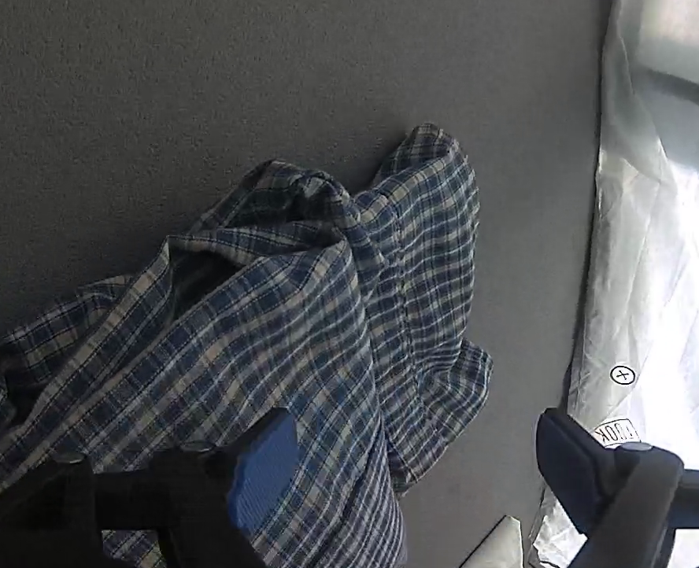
How far apart, point to point, are point (624,299) and point (474,455)? Answer in inches. A rough figure will do. Don't use digits.
Eight inches.
How far apart, point to point, are point (310,219) and point (698,189)? Answer in inches. A rough figure will do. Don't use digits.
Thirteen inches.
How far apart, point to point, are point (278,171) and point (376,59)? Answer in inches. A rough figure will do. Don't use digits.
Three inches.
Which sits closer to the camera, point (624,299) or point (310,219), in this frame?
Point (310,219).
Camera distance of point (278,171)? Answer in inches. A rough figure will do. Don't use digits.
Eight inches.
